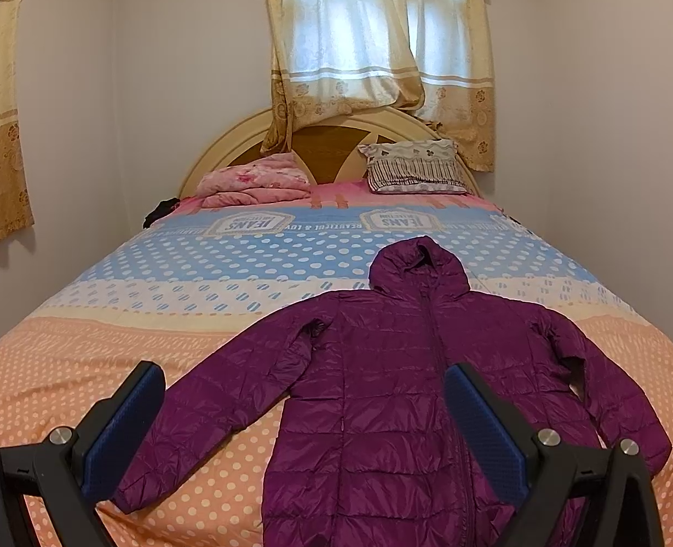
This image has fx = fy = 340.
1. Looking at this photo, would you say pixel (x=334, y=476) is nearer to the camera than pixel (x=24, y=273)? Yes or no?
Yes
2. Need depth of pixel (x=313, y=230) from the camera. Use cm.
117.0
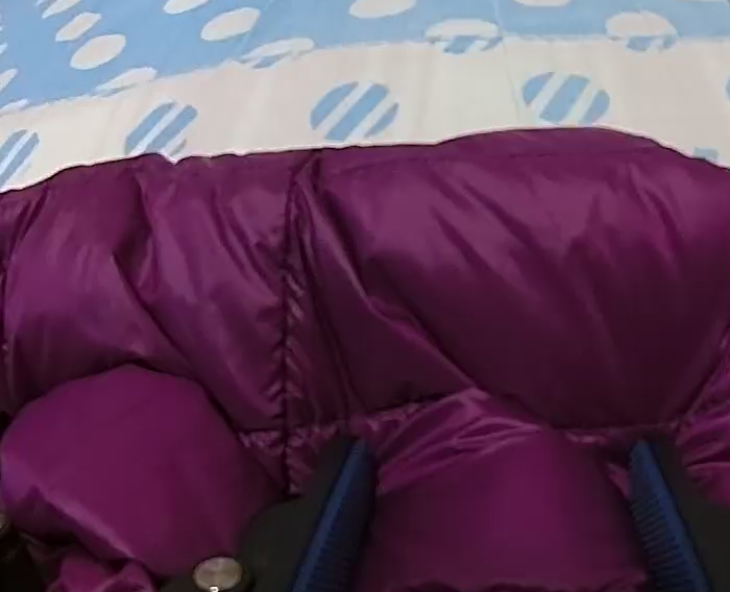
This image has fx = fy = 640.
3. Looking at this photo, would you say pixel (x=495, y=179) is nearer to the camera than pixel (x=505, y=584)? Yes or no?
No
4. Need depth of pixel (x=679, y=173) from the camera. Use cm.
10.8
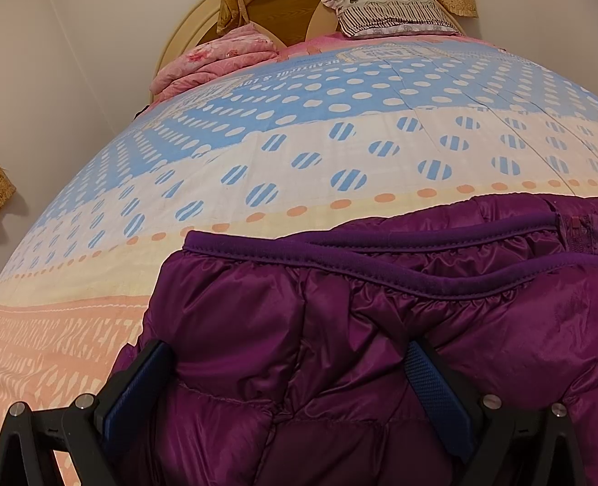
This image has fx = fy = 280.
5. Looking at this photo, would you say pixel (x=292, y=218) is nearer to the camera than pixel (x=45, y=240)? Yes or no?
Yes
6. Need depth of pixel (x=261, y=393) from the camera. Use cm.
8.3
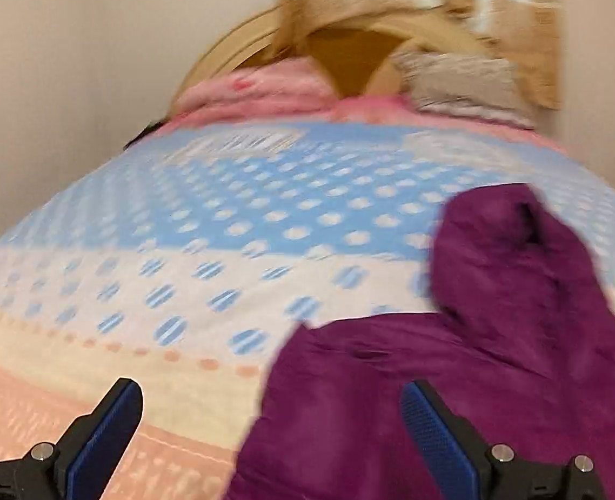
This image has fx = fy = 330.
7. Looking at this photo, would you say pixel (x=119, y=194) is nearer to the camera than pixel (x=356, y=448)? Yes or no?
No
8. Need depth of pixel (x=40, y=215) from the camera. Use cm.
56.7
